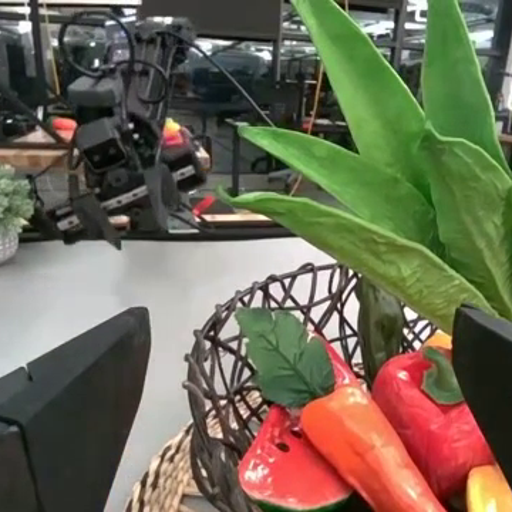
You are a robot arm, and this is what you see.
The arm brings its fingertips to the red pepper @ (418,398) by translating the gripper 7 cm to the right, 11 cm down and 11 cm forward.
The gripper, to aim squarely at the watermelon slice @ (289,478), must move in the image down.
The forward offset of the watermelon slice @ (289,478) from the gripper's fingertips along the approach axis is 8 cm.
